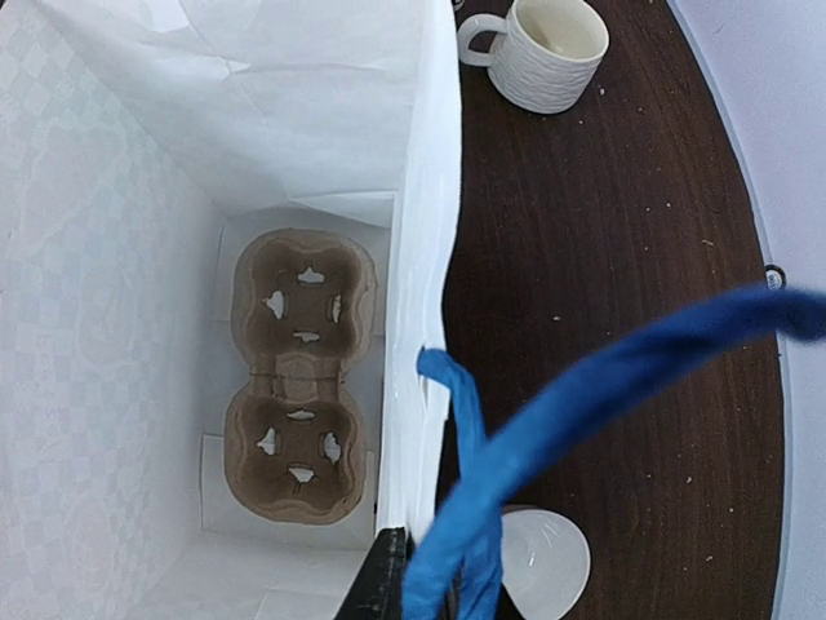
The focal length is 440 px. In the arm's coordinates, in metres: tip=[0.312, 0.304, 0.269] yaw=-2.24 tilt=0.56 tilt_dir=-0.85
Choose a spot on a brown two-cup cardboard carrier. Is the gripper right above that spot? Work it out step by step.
Brown two-cup cardboard carrier: at (297, 375)
Spot straight below the gripper: (391, 420)
Error right in the picture ≈ -0.069 m
Error up in the picture ≈ 0.037 m
Picture right, in the arm's axes = (cos(yaw), sin(yaw)) = (cos(-2.24), sin(-2.24)) = (-0.620, -0.784)
Picture up, in the arm's axes = (-sin(yaw), cos(yaw)) = (0.784, -0.620)
Move = error right × picture right + error up × picture up = -0.069 × (-0.620, -0.784) + 0.037 × (0.784, -0.620) = (0.072, 0.031) m
New position = tip + move = (0.312, 0.304) + (0.072, 0.031) = (0.384, 0.335) m
Distance to move = √(0.072² + 0.031²) = 0.078 m
Lined up (within 0.02 m)? 0.078 ≥ 0.02, so no
